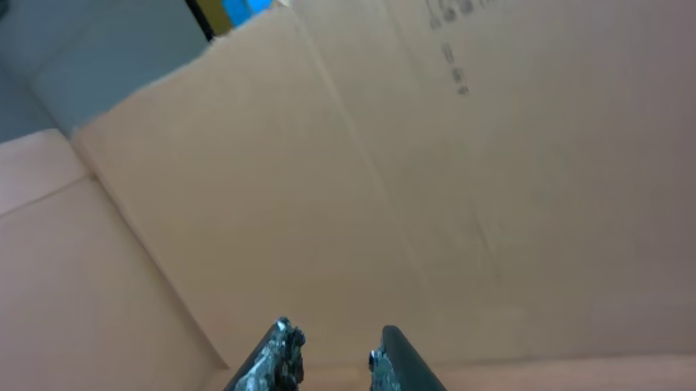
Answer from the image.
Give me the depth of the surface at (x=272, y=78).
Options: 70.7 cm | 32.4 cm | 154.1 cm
70.7 cm
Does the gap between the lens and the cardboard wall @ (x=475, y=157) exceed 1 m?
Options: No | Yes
No
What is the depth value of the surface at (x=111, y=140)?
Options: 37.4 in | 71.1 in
37.4 in
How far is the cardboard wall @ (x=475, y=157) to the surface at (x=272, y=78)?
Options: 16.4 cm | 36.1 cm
36.1 cm
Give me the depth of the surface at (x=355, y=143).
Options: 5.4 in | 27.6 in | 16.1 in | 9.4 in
27.6 in
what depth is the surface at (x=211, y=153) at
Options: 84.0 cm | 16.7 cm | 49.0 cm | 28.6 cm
84.0 cm
